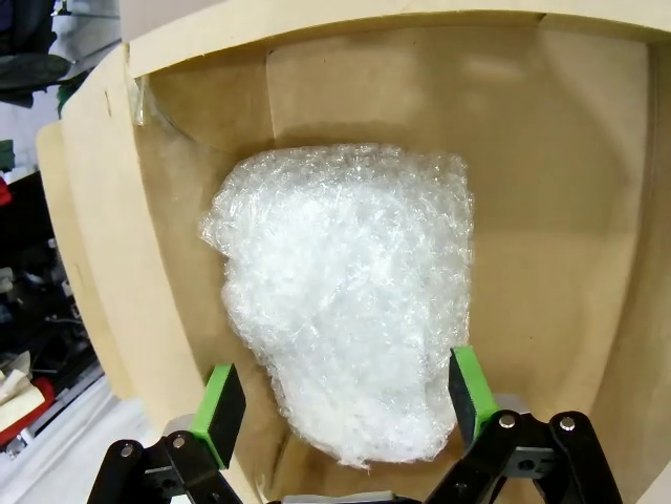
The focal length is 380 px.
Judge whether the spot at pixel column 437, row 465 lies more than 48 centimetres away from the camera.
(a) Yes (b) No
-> (b)
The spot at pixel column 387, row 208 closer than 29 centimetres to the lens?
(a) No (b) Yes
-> (b)
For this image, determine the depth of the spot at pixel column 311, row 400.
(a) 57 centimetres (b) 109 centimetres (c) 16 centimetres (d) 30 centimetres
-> (c)
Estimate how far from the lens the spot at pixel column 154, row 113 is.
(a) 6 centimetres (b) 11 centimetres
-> (b)
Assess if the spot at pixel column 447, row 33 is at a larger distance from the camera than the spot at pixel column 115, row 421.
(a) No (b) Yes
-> (a)
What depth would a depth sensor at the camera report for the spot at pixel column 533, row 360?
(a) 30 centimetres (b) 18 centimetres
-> (b)
